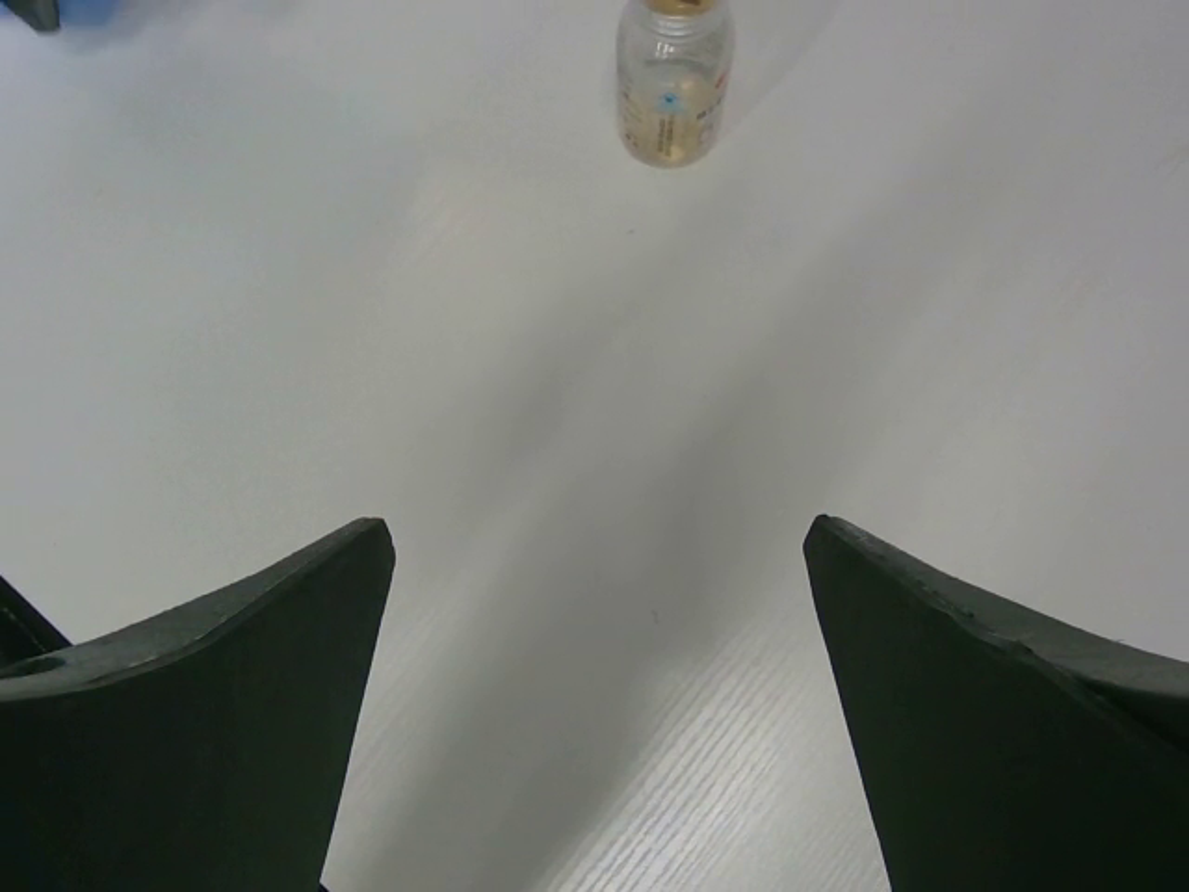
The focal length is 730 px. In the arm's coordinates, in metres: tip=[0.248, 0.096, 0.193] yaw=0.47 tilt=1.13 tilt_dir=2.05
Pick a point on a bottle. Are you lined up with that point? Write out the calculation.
Bottle: at (675, 51)
Spot straight below the gripper: (612, 586)
Error right in the picture ≈ 0.028 m
Error up in the picture ≈ 0.207 m
Picture right, in the arm's axes = (cos(yaw), sin(yaw)) = (cos(0.47), sin(0.47)) = (0.892, 0.453)
Picture up, in the arm's axes = (-sin(yaw), cos(yaw)) = (-0.453, 0.892)
Move = error right × picture right + error up × picture up = 0.028 × (0.892, 0.453) + 0.207 × (-0.453, 0.892) = (-0.069, 0.197) m
Target = tip + move = (0.248, 0.096) + (-0.069, 0.197) = (0.179, 0.293) m
Distance to move = √((-0.069)² + 0.197²) = 0.209 m
Lined up (within 0.02 m)? 0.209 ≥ 0.02, so no
